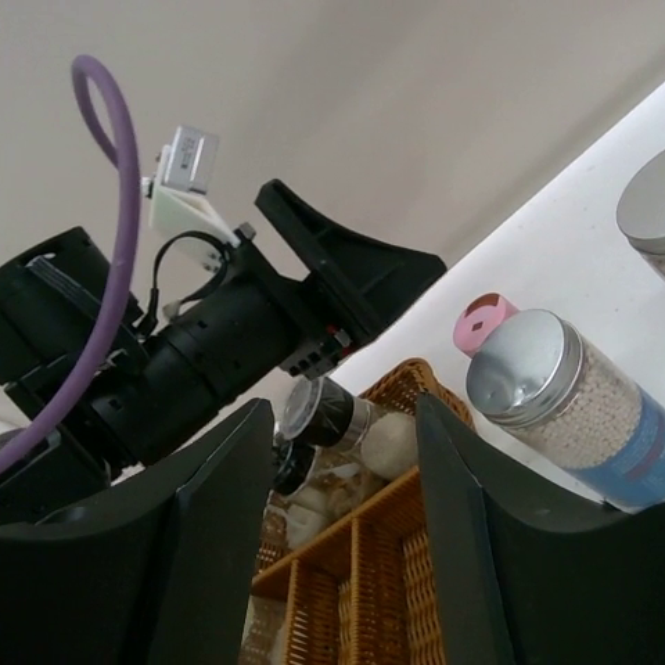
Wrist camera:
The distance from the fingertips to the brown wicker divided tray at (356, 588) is 303 mm.
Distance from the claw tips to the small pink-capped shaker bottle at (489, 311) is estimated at 242 mm.
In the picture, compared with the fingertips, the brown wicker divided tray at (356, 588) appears lower.
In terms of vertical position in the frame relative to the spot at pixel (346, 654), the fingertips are further up.
